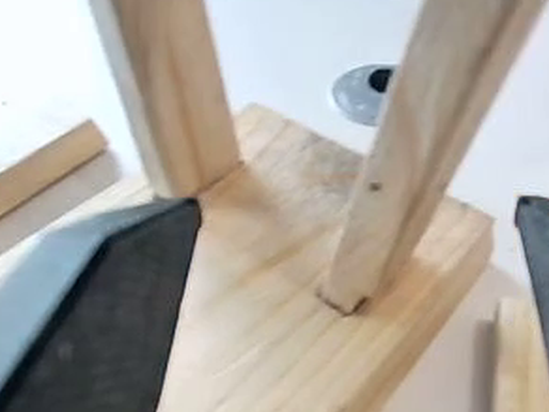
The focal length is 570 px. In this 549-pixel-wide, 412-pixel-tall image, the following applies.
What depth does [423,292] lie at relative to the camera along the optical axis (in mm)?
185

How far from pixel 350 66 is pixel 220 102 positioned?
0.136 meters

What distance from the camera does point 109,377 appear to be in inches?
2.97

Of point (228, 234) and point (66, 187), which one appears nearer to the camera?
point (228, 234)

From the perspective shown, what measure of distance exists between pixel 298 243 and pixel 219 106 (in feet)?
0.207

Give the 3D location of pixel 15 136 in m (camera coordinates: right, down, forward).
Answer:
(-0.115, -0.032, 0.273)

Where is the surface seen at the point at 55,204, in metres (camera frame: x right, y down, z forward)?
(-0.096, -0.001, 0.268)

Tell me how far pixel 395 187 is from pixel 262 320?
0.229 feet

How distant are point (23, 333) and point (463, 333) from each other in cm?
16.8

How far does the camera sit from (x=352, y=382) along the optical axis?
0.543 ft

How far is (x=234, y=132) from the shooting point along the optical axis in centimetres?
23.4

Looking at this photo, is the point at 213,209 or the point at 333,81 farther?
the point at 333,81

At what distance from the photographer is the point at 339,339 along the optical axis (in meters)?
0.176

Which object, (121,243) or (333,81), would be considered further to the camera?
(333,81)

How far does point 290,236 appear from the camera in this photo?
209mm

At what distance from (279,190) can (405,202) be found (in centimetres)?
9.1

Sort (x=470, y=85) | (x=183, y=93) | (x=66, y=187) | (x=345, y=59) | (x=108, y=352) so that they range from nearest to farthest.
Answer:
(x=108, y=352)
(x=470, y=85)
(x=183, y=93)
(x=66, y=187)
(x=345, y=59)

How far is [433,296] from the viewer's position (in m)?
0.185

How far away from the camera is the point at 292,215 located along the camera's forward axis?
0.216 m

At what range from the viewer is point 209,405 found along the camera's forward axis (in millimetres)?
166

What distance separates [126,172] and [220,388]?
0.463ft

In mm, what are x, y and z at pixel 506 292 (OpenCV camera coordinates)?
(89, 33, 210)

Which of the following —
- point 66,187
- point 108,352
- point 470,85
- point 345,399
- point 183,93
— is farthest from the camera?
point 66,187
